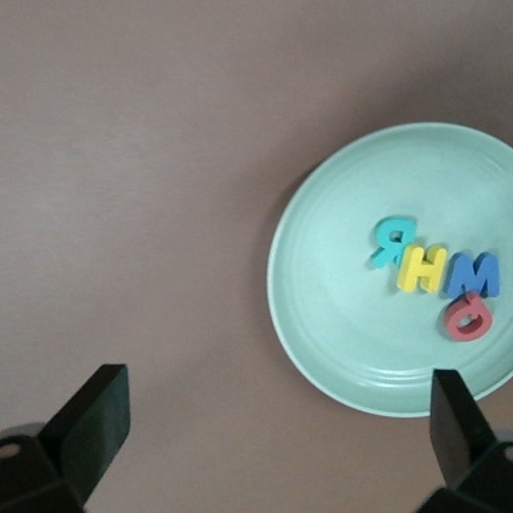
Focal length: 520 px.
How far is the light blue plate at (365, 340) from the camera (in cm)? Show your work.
True span ~ 20.1 cm
Edge pixels: (417, 123), (417, 415)
Apparent span = 415 - 123 = 292 px
Distance from the camera = focal length * true span / apparent span = 520 * 20.1 / 292 = 35.8 cm
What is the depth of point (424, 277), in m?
0.347
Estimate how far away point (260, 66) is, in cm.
32.0
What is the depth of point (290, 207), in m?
0.311
